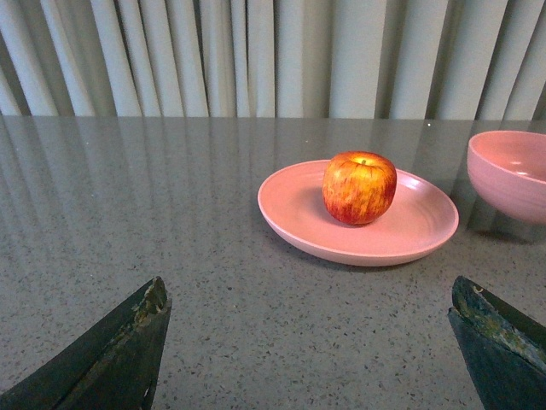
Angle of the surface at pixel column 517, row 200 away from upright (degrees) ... 13
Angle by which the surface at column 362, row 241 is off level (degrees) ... 2
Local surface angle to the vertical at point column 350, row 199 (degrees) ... 6
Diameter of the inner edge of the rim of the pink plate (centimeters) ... 18
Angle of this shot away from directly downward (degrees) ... 62
